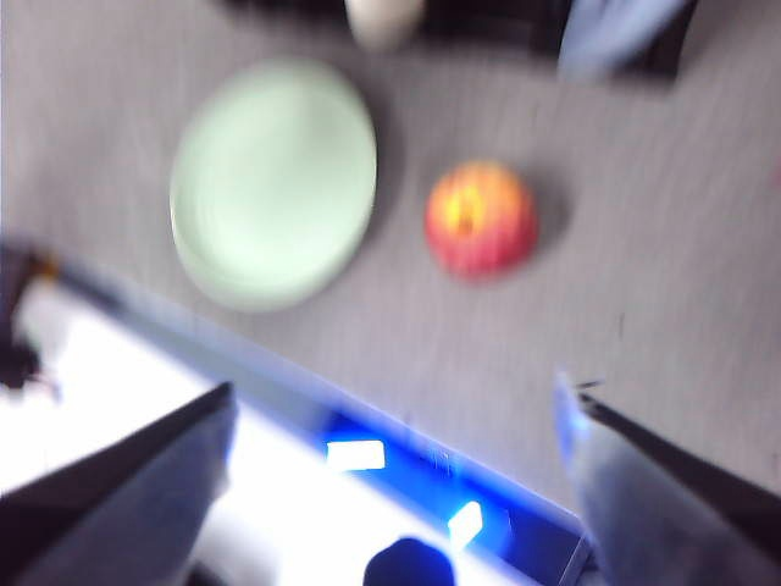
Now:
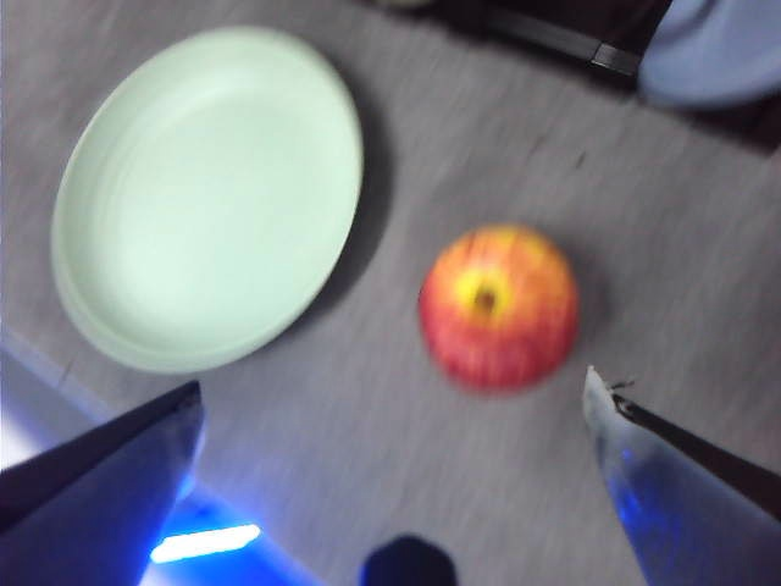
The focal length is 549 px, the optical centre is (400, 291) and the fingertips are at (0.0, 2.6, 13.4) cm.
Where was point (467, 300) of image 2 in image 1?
[454, 218]
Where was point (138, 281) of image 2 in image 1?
[233, 242]
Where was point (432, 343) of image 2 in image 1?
[435, 249]
